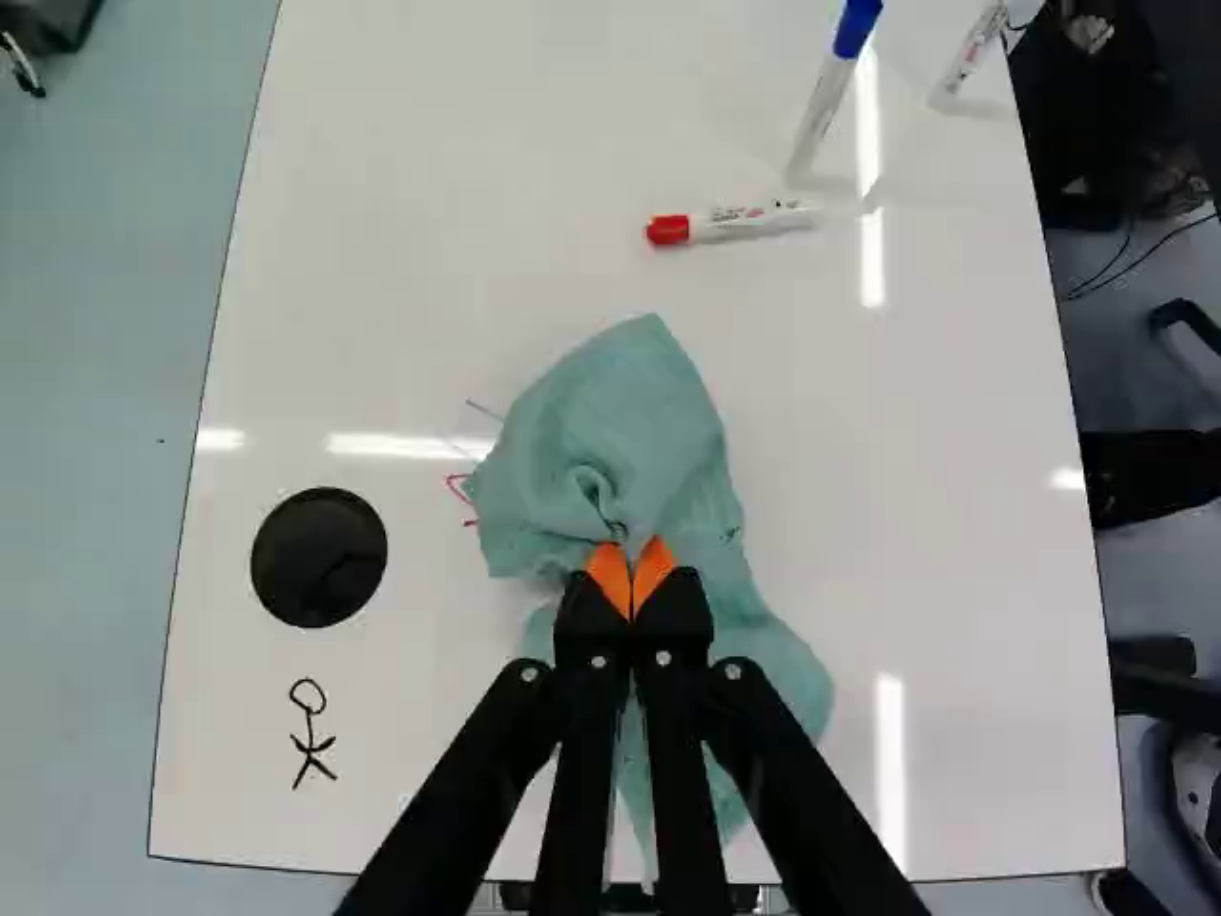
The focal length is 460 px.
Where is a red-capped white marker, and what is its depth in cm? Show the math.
Pixel: (773, 218)
Edges: (647, 235), (816, 211)
Apparent span = √((816 − 647)² + (235 − 211)²) = 171 px
True span ≈ 11.9 cm
Depth = focal length × true span ÷ apparent span = 460 × 11.9 ÷ 171 = 32.0 cm
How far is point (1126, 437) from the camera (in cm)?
89.5
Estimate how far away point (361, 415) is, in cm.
31.4
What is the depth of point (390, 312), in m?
0.325
